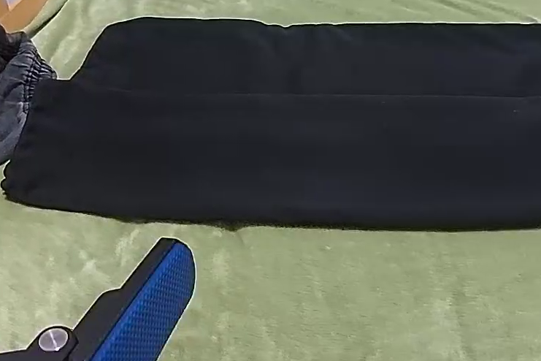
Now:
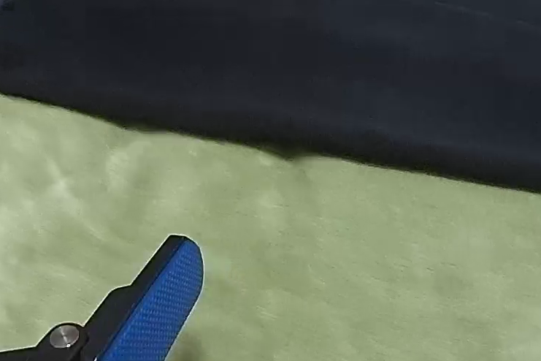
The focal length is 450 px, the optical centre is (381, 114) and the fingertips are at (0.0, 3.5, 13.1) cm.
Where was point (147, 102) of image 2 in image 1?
[140, 203]
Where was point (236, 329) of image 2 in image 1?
[216, 358]
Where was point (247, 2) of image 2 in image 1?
[196, 119]
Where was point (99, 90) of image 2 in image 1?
[106, 198]
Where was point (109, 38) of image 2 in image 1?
[105, 160]
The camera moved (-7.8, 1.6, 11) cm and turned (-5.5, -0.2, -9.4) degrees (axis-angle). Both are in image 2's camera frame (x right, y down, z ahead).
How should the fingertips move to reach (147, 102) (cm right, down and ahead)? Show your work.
Same point in image 1: (140, 203)
Lens distortion: too large to triangulate
Depth: about 23.0 cm
Right of the camera: about -13.3 cm
Down from the camera: about -0.7 cm
Offset = (right, down, depth) - fingertips = (-13.3, -0.7, 23.0) - (0.0, 3.5, 13.1) = (-13.3, -4.2, 9.9) cm
Would closing now pinch that exact spot? no
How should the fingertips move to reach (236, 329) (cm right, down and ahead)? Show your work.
Same point in image 1: (216, 358)
Lens distortion: too large to triangulate
Depth: about 16.3 cm
Right of the camera: about -6.0 cm
Down from the camera: about 8.9 cm
Offset = (right, down, depth) - fingertips = (-6.0, 8.9, 16.3) - (0.0, 3.5, 13.1) = (-6.0, 5.4, 3.2) cm
Would closing now pinch that exact spot? no
